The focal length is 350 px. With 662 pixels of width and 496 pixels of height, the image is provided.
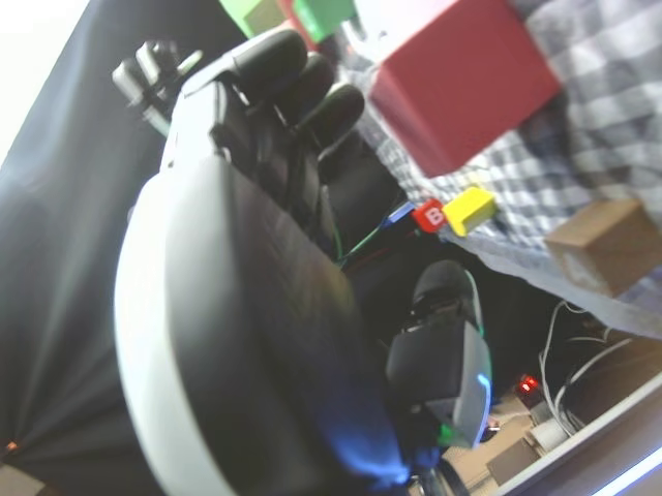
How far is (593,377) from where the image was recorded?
530mm
